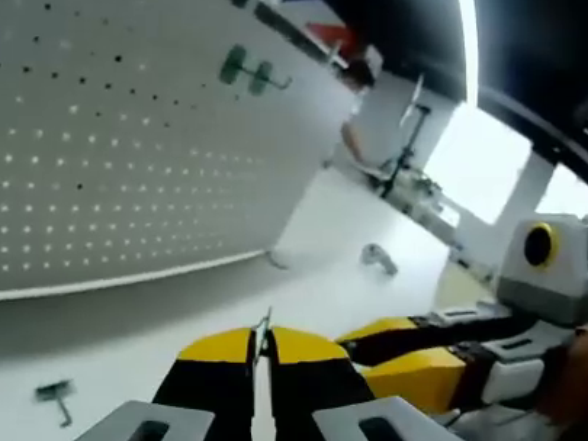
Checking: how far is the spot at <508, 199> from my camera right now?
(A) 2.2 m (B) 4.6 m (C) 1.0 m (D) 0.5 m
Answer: (B) 4.6 m
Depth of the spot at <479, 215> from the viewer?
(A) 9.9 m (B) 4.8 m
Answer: (B) 4.8 m
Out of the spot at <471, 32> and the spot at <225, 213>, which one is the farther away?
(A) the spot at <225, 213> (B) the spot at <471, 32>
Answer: (B) the spot at <471, 32>
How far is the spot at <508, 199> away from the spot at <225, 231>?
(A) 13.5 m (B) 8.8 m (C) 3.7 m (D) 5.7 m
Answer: (D) 5.7 m
